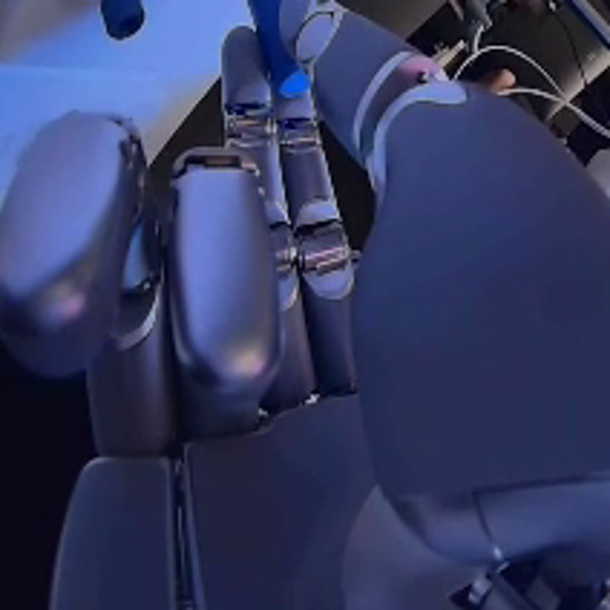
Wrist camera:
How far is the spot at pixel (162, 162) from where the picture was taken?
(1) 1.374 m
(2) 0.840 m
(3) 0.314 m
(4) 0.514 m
3

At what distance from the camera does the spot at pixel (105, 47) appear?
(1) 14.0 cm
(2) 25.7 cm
1

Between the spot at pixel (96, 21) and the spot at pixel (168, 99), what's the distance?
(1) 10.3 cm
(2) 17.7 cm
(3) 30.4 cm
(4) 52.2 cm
1

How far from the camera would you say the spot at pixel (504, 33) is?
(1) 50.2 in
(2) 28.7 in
1

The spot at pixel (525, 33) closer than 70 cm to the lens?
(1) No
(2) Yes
1

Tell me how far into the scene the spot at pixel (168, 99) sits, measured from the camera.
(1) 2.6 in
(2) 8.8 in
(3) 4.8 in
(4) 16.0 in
2

